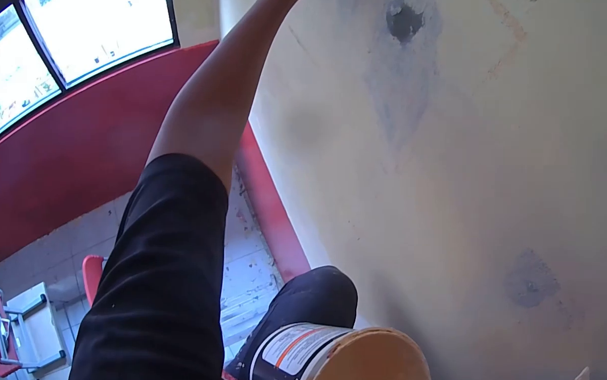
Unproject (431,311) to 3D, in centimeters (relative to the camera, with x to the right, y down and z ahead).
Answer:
(19.1, 18.4, 41.7)

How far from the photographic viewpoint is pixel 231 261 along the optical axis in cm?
243.0

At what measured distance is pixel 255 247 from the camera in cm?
242.7

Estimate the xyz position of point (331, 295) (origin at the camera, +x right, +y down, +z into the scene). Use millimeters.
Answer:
(44, 177, 501)

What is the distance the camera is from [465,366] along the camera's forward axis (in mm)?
353

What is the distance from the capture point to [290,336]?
1.220 feet

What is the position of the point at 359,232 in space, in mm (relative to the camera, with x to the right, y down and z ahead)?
(109, 82, 593)

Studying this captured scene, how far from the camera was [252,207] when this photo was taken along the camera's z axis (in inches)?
102.17

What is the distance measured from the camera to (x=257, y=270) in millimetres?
2369

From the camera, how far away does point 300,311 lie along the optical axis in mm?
475

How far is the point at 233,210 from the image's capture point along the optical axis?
2.653 metres

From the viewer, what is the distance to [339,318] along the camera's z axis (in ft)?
1.650
